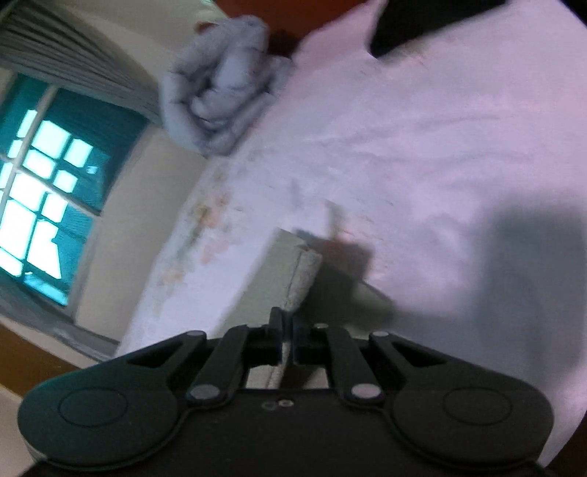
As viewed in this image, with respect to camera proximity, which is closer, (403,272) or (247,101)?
(403,272)

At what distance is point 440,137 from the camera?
169 millimetres

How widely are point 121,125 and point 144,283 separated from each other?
3.594 ft

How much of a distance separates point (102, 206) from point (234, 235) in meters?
1.665

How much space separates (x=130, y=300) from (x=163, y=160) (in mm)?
987

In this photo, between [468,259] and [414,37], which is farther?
[414,37]

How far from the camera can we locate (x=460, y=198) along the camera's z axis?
0.452 feet

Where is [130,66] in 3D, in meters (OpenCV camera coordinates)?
(-1.032, -1.204, 1.248)

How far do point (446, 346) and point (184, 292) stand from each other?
19.54 inches

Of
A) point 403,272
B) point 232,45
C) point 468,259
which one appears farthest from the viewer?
point 232,45

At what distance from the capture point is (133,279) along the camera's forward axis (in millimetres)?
1667

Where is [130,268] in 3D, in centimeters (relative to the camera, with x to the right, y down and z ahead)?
(-108.5, 11.3, 164.7)

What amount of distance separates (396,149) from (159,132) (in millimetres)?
1764

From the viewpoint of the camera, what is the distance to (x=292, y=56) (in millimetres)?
758

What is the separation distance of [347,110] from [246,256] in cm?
22.9

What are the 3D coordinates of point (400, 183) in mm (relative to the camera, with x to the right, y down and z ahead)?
(81, -50, 185)

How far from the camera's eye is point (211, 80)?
2.310 ft

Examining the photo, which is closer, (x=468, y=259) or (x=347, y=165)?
(x=468, y=259)

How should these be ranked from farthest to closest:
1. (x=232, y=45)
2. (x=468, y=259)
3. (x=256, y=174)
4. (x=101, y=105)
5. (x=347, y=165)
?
1. (x=101, y=105)
2. (x=232, y=45)
3. (x=256, y=174)
4. (x=347, y=165)
5. (x=468, y=259)

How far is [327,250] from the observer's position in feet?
0.720

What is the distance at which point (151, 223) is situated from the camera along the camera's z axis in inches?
64.53

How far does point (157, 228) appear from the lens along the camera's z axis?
1.656 m

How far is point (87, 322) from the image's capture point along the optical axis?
5.258 feet
